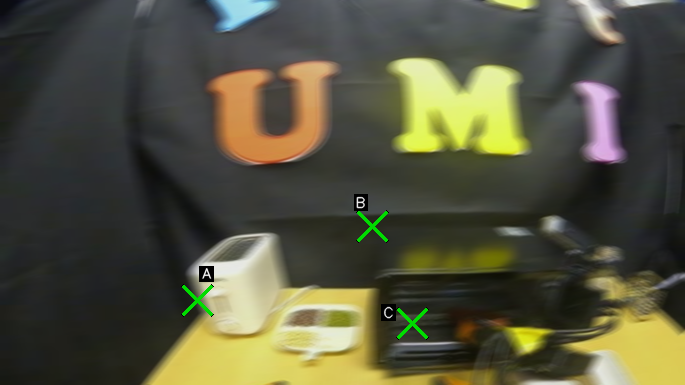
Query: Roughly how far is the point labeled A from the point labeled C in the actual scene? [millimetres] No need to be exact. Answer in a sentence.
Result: They're about 593 mm apart.
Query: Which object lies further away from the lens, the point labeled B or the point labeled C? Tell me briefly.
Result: The point labeled B, by depth.
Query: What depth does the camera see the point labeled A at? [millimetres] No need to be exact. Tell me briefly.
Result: Maybe 710 mm.
